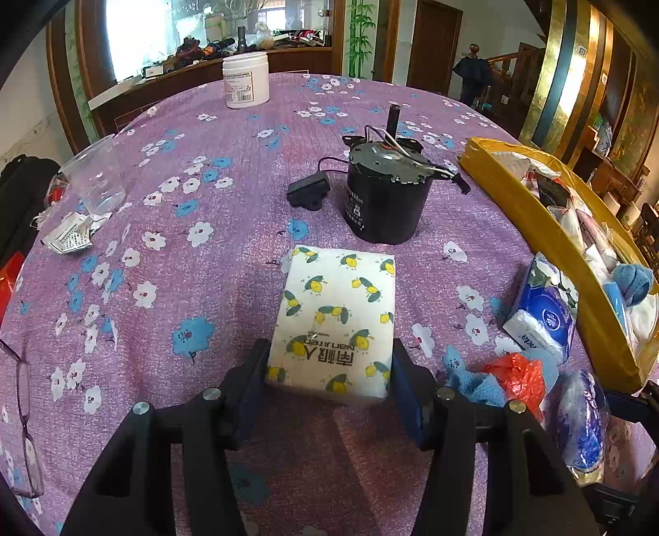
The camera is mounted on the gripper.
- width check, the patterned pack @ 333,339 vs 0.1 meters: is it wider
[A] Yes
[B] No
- B
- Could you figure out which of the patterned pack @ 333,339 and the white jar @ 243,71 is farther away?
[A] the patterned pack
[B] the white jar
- B
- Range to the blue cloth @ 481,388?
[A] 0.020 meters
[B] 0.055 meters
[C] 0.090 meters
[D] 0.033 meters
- C
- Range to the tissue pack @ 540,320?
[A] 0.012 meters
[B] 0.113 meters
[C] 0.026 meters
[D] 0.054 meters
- B
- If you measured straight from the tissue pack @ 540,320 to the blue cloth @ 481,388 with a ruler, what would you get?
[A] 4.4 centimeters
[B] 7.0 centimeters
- B
